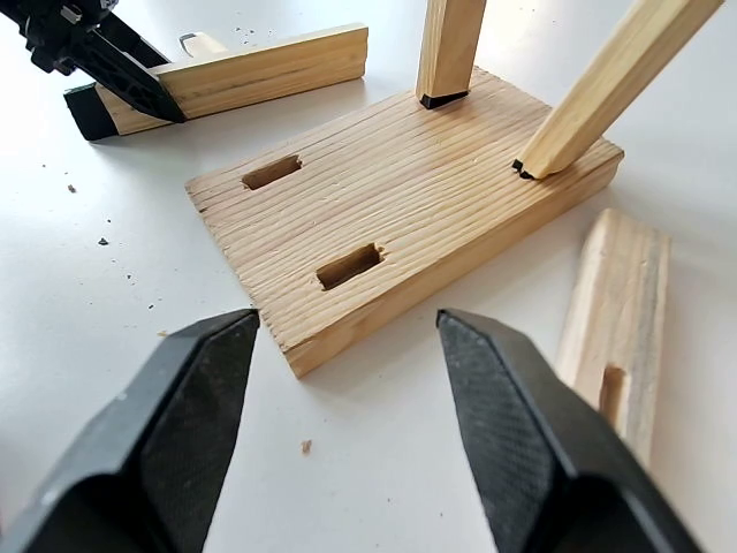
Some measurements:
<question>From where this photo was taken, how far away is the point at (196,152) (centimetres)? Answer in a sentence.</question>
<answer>I'd say 26.6 cm.</answer>
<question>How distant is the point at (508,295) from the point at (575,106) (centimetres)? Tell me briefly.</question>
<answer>About 9.7 cm, straight-line.</answer>
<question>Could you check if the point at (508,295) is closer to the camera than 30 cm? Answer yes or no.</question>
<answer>yes</answer>
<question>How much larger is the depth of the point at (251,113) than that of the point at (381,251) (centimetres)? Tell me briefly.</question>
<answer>By about 10.9 cm.</answer>
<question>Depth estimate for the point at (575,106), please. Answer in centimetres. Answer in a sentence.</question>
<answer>It's 16.8 cm away.</answer>
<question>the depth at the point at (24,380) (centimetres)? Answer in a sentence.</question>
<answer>The camera is 17.6 cm from the point at (24,380).</answer>
